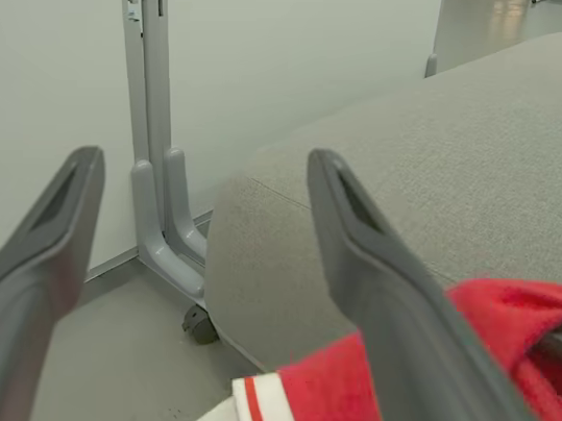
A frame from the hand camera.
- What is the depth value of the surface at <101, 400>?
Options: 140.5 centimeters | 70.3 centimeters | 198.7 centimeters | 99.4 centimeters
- 70.3 centimeters
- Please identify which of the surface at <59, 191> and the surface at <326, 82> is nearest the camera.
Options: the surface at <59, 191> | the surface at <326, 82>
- the surface at <59, 191>
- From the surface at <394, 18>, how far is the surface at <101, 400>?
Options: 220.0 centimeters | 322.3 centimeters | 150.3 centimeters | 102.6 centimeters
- 102.6 centimeters
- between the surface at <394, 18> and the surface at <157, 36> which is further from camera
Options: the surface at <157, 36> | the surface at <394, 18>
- the surface at <394, 18>
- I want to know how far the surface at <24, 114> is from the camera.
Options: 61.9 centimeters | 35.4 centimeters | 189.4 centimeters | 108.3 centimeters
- 61.9 centimeters
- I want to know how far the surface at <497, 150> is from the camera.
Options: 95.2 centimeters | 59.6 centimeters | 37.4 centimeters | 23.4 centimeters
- 59.6 centimeters
